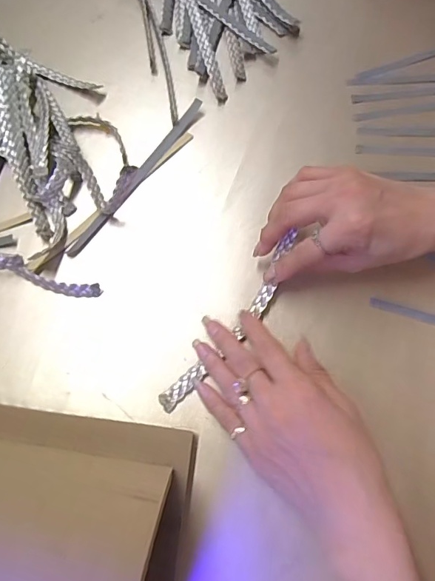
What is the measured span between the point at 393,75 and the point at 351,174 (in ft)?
0.61

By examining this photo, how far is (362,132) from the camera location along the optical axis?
1.279 ft

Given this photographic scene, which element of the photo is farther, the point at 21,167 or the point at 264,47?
the point at 264,47

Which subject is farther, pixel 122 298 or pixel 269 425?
pixel 122 298

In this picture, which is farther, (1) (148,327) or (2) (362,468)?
(1) (148,327)

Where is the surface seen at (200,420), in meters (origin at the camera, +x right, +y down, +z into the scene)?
(-0.013, 0.095, 0.319)

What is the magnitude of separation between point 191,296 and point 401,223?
165 millimetres

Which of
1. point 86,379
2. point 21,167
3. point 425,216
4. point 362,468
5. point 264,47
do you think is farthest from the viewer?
point 264,47

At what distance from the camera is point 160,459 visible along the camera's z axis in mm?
302

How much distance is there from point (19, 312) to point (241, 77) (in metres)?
0.30

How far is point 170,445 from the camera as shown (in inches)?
12.15

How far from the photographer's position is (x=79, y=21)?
44.3 cm

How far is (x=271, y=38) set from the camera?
0.42 metres

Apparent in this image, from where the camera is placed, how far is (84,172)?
37.7 centimetres

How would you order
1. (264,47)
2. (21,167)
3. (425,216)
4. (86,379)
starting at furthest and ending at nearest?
(264,47) → (21,167) → (86,379) → (425,216)

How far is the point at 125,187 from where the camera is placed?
340 mm

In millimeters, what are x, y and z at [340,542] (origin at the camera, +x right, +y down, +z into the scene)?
(71, 145, 256)

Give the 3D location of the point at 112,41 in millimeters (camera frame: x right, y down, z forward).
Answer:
(-110, -261, 429)

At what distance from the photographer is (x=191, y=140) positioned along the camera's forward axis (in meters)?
0.39

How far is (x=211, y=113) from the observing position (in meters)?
0.40

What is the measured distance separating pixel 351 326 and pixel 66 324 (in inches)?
9.03

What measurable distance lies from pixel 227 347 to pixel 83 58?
0.33 meters

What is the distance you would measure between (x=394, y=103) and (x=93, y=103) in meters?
0.29
